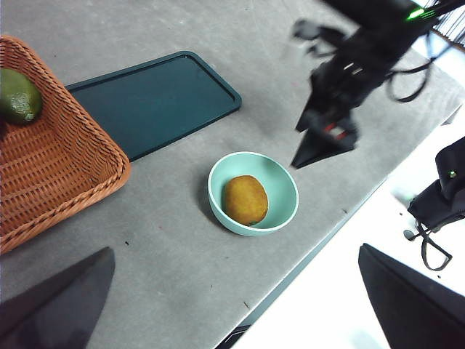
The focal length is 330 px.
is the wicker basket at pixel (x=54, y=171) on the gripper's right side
no
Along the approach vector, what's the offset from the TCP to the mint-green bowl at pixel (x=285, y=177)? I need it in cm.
32
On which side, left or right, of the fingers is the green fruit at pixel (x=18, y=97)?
left
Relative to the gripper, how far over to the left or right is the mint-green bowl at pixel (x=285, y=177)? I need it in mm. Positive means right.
64
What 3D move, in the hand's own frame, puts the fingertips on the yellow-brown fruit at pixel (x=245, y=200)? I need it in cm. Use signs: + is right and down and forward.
[1, 11, 28]
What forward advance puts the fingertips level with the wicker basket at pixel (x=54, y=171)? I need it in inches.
11
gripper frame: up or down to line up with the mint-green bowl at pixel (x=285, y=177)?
down
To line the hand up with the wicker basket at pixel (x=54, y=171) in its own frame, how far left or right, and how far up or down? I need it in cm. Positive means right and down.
[-23, 7]
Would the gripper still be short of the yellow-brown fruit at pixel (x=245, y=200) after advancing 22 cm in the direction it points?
yes
